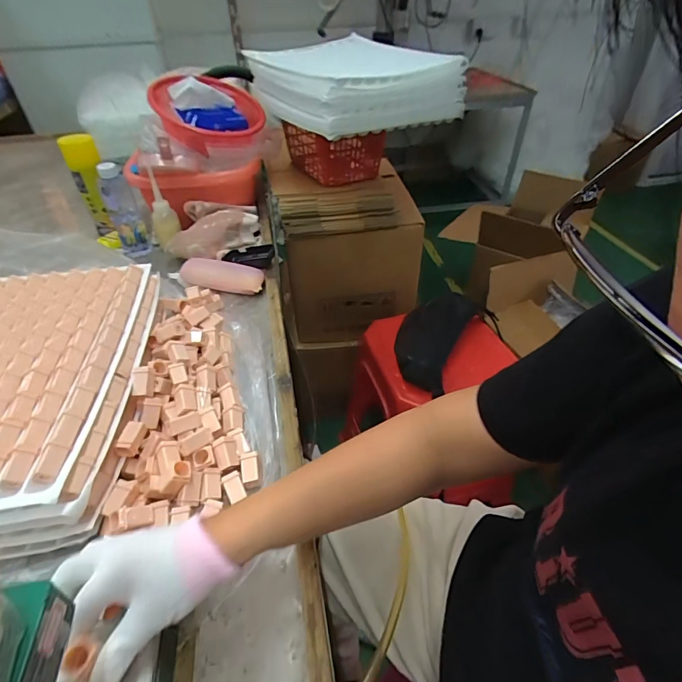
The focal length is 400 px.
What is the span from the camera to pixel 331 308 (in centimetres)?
100.6

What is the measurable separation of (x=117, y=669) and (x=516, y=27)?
2.777 meters

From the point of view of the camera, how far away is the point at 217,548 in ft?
0.999

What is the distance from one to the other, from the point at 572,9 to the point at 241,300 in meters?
2.206

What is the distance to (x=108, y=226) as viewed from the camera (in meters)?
0.874

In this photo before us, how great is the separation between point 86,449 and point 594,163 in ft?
8.834

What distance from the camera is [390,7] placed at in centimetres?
163.1

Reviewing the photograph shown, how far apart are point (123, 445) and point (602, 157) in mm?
2696

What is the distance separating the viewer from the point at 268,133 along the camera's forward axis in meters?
0.859

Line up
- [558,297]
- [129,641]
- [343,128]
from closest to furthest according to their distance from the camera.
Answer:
[129,641] → [343,128] → [558,297]

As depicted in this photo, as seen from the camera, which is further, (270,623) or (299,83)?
(299,83)

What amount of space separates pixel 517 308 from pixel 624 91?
188.3cm

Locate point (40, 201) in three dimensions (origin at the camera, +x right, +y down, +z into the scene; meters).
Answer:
(-1.060, -0.491, 1.420)

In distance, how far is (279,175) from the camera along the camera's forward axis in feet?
3.021

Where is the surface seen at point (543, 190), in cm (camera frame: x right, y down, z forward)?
(80.4, -59.7, 159.9)

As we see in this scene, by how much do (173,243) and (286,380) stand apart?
0.417m

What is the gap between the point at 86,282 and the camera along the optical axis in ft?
1.958

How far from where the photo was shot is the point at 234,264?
0.735 m

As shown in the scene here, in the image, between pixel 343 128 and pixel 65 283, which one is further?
pixel 343 128

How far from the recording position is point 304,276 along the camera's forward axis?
3.130 feet

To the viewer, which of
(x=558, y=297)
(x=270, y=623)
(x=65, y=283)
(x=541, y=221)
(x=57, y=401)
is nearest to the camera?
(x=270, y=623)

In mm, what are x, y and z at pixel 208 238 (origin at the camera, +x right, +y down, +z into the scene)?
(-254, -196, 771)

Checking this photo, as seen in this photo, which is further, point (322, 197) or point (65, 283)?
point (322, 197)
